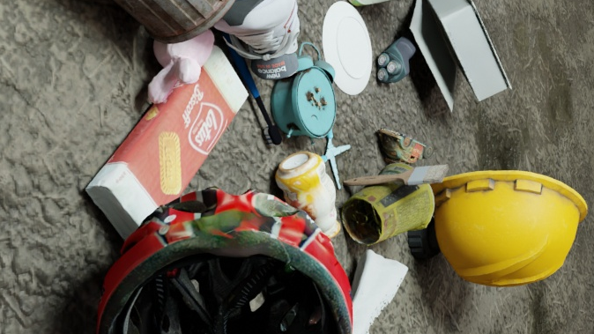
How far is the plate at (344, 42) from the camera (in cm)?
115.3
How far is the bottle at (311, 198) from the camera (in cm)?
97.8
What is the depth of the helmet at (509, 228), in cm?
119.2
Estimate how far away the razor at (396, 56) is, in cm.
125.4
